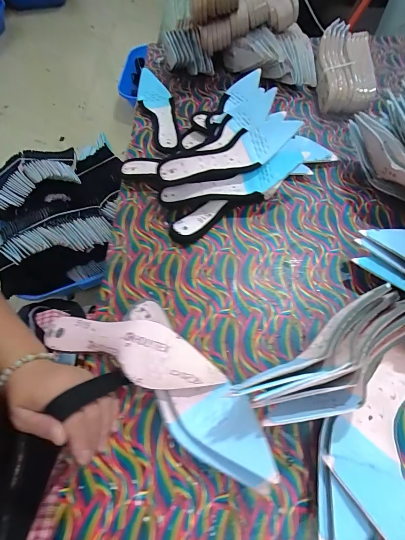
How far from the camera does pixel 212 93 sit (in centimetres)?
69.0

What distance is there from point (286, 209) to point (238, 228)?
88 mm

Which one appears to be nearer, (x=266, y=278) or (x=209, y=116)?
(x=266, y=278)

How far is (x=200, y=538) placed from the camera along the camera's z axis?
0.284 metres

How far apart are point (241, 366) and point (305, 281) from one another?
5.93 inches

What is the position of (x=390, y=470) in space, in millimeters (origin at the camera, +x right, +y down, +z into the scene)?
(180, 191, 286)

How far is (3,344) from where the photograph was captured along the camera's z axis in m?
0.345

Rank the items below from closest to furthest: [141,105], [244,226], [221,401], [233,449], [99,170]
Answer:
1. [233,449]
2. [221,401]
3. [244,226]
4. [141,105]
5. [99,170]

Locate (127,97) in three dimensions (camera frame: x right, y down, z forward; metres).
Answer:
(-0.438, -1.008, 1.752)

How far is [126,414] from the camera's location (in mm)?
338

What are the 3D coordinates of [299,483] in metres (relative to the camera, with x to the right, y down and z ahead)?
(0.099, 0.217, 0.304)

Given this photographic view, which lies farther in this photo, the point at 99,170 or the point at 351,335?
the point at 99,170

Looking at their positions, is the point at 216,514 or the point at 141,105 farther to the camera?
the point at 141,105

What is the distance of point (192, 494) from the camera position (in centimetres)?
30.1

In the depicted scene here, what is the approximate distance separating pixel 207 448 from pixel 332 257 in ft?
1.012

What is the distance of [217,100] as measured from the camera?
0.674 meters

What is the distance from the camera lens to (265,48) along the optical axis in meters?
0.682

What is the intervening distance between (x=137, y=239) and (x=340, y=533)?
40.6 centimetres

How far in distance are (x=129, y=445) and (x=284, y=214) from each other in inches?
15.13

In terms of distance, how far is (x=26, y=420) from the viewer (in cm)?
28.8

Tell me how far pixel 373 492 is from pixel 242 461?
120 millimetres

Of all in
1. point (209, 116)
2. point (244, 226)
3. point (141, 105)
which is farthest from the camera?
point (141, 105)

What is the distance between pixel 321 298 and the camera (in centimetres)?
40.9
